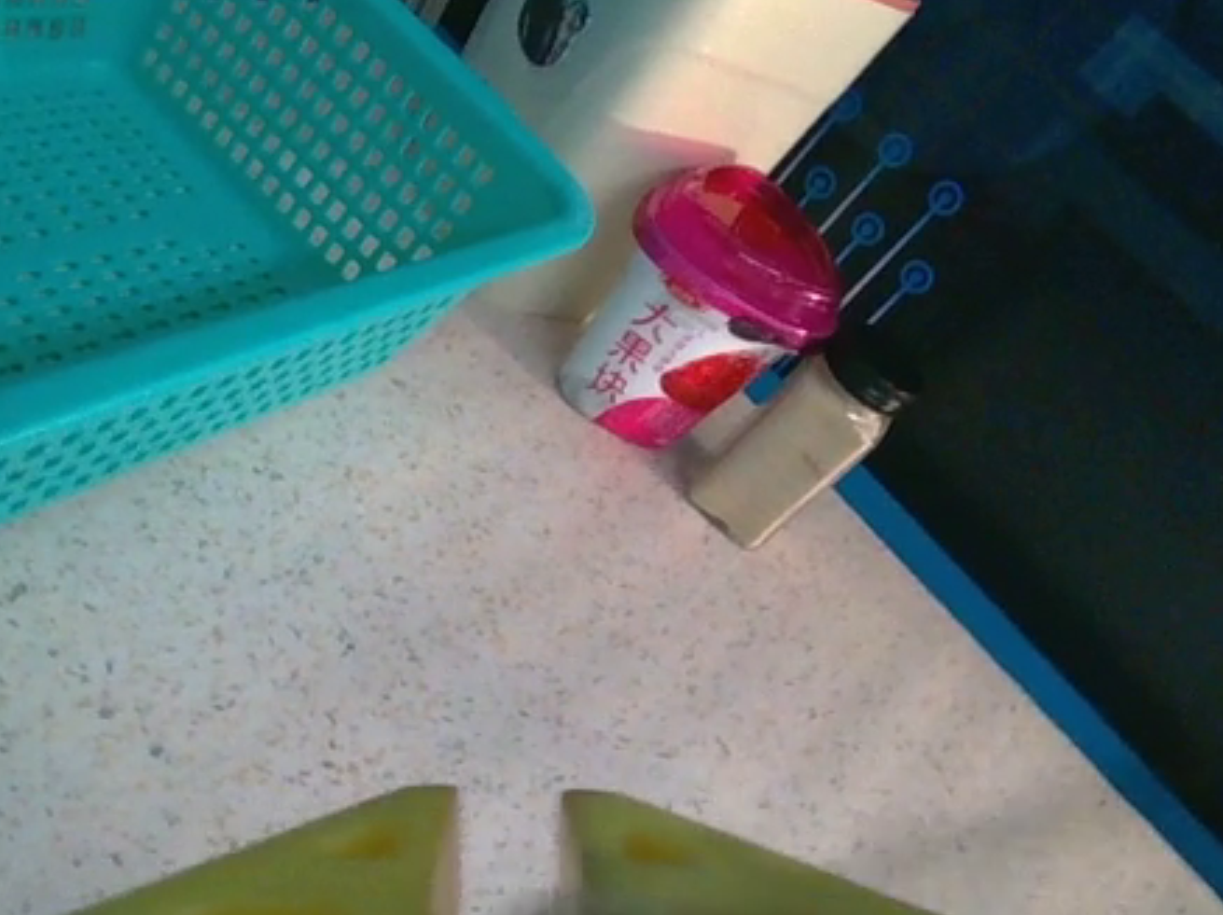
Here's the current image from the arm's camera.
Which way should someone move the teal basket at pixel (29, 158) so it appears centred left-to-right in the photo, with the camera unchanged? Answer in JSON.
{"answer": "right"}

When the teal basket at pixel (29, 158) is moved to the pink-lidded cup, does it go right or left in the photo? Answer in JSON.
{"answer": "right"}

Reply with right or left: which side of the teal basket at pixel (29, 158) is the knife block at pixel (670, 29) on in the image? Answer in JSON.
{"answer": "right"}

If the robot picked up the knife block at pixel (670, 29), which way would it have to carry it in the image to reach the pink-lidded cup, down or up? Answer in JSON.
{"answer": "down"}

